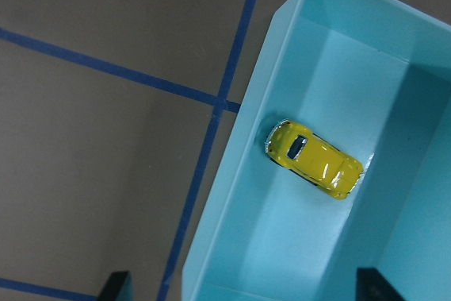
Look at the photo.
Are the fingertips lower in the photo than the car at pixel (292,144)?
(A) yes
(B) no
A

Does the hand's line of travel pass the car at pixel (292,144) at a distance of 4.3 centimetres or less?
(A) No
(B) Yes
A

